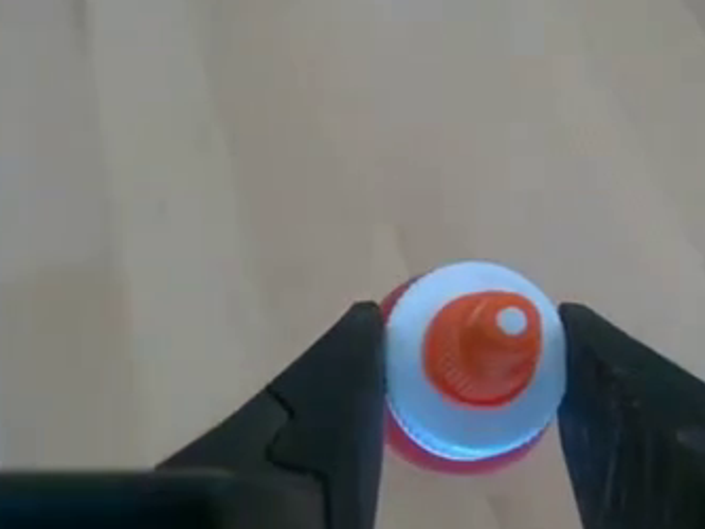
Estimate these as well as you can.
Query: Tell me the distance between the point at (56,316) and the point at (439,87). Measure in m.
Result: 0.162 m
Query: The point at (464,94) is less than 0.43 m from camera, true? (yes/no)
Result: Yes
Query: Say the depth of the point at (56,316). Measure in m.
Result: 0.245 m
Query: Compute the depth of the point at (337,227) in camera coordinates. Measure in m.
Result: 0.244 m
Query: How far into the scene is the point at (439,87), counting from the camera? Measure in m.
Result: 0.263 m
